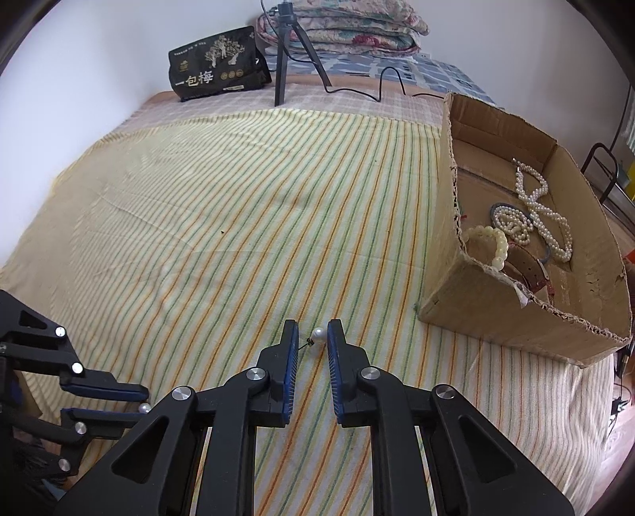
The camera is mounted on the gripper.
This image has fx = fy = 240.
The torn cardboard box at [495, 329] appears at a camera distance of 0.098 meters.
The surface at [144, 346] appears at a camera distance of 0.127 meters.
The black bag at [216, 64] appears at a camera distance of 0.355 meters.
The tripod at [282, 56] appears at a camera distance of 0.288 meters.
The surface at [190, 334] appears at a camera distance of 0.132 meters.
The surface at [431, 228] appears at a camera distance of 0.164 meters.
